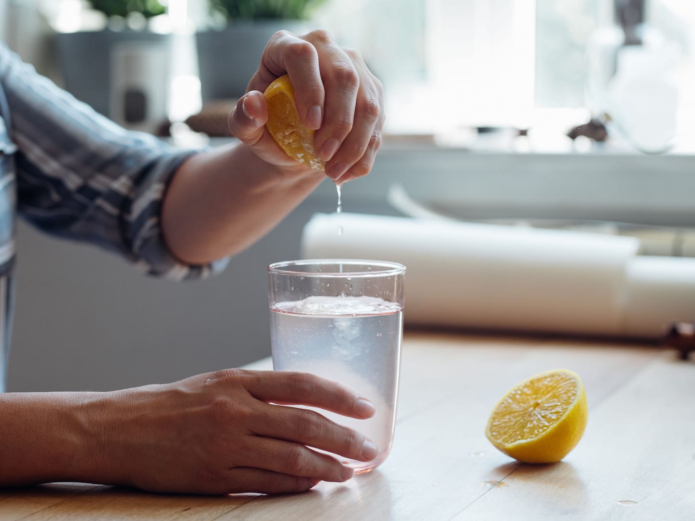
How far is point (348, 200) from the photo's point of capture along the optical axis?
196 cm

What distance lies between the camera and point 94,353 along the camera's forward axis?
2168mm

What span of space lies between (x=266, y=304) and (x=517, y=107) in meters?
0.77

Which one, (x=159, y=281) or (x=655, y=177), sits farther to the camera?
(x=159, y=281)

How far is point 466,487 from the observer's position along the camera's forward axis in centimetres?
69

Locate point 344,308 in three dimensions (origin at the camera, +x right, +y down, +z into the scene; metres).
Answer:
(0.00, 0.04, 0.70)

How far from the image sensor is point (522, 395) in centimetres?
81

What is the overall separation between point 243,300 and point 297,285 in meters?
1.30

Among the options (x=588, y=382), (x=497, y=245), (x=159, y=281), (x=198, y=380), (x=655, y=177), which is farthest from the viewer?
(x=159, y=281)

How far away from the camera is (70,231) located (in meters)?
1.28

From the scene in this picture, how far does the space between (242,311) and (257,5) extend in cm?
69

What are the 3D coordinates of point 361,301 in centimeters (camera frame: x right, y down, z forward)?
(1, 3, 71)

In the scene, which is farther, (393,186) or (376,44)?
(376,44)

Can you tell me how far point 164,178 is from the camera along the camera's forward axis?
118cm

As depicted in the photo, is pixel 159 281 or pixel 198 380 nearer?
pixel 198 380

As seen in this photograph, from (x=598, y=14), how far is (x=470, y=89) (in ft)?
1.10

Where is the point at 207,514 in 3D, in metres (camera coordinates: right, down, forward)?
(-0.10, 0.18, 0.62)

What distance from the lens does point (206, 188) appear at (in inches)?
43.8

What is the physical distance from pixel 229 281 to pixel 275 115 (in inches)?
50.1

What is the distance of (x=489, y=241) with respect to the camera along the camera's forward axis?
1359mm

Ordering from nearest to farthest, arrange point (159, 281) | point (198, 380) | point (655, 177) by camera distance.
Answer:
1. point (198, 380)
2. point (655, 177)
3. point (159, 281)

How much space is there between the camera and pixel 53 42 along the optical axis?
2226 mm

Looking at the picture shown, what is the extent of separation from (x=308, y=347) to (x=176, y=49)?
1777mm
